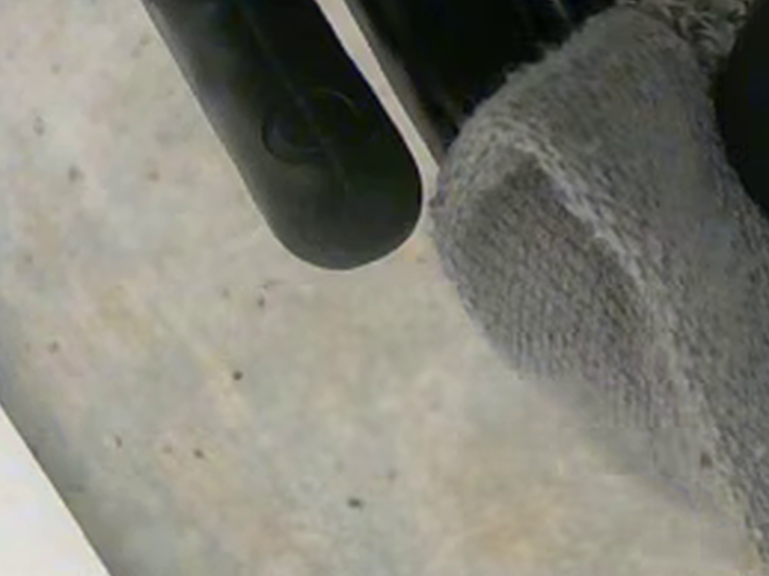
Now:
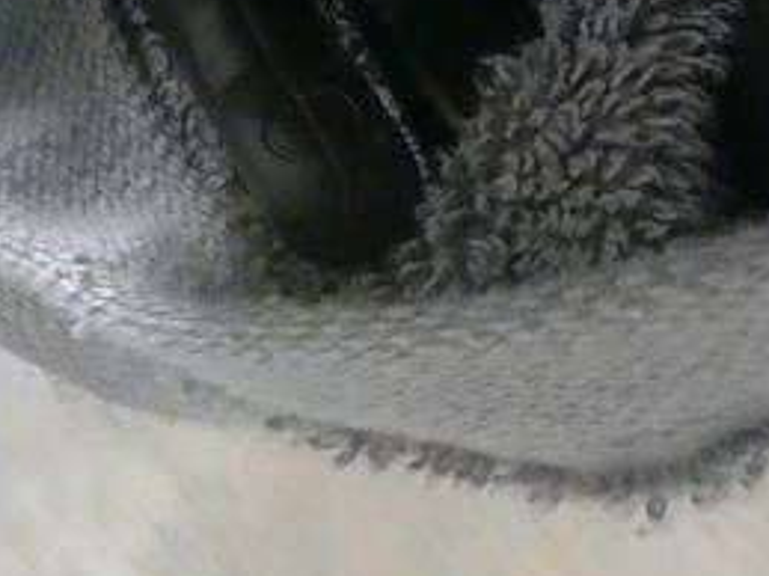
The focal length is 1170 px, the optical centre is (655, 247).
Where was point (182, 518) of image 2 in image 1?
[128, 69]
